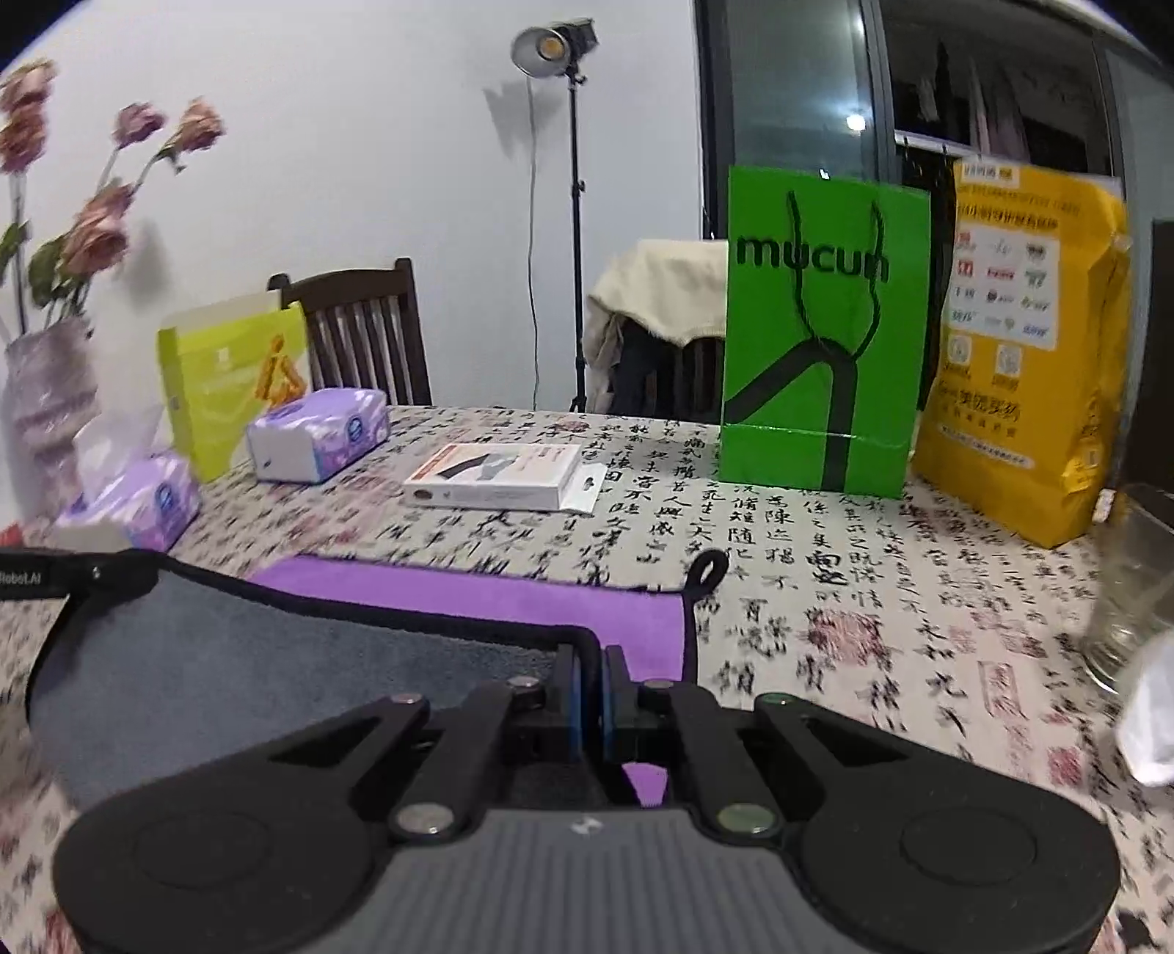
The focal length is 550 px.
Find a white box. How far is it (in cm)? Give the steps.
Position in the image: (462, 475)
Edges: (413, 473), (601, 479)
Apparent size = √((601 − 413)² + (479 − 473)²) = 188 px
True size ≈ 16.0 cm
Depth = focal length × true size ÷ apparent size = 550 × 16.0 ÷ 188 = 46.8 cm
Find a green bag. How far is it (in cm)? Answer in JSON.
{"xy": [829, 260], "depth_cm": 35.8}
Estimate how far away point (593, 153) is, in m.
1.445
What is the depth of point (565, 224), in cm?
151.5
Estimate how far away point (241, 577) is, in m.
0.335
